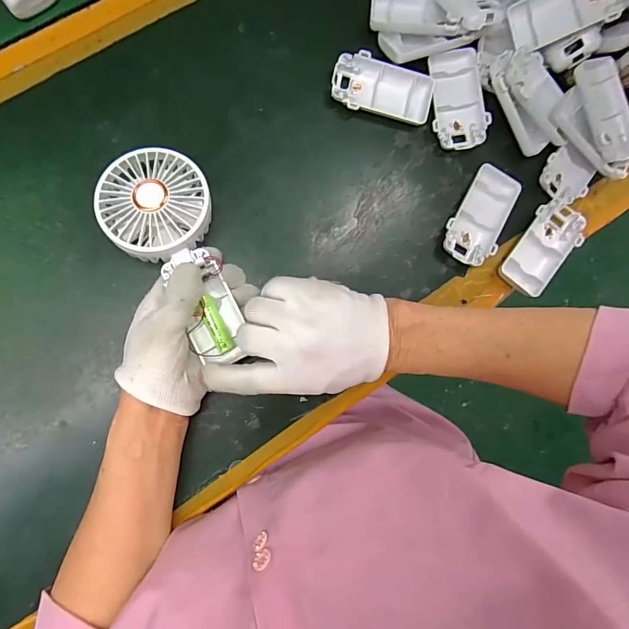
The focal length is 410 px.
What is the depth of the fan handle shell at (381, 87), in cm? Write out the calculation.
Edge pixels: (332, 73), (432, 98)
Actual size: about 9.8 cm
Size in pixels = sqrt((432 - 332)^2 + (98 - 73)^2) = 103 px
Distance from the camera = focal length * actual size / size in pixels = 410 * 9.8 / 103 = 39.0 cm
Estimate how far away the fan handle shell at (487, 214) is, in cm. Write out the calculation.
Edge pixels: (507, 174), (457, 260)
Actual size: about 9.6 cm
Size in pixels = sqrt((507 - 457)^2 + (260 - 174)^2) = 99 px
Distance from the camera = focal length * actual size / size in pixels = 410 * 9.6 / 99 = 39.8 cm
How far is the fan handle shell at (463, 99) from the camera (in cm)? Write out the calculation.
Edge pixels: (444, 52), (468, 149)
Actual size: about 9.8 cm
Size in pixels = sqrt((468 - 444)^2 + (149 - 52)^2) = 100 px
Distance from the camera = focal length * actual size / size in pixels = 410 * 9.8 / 100 = 40.2 cm
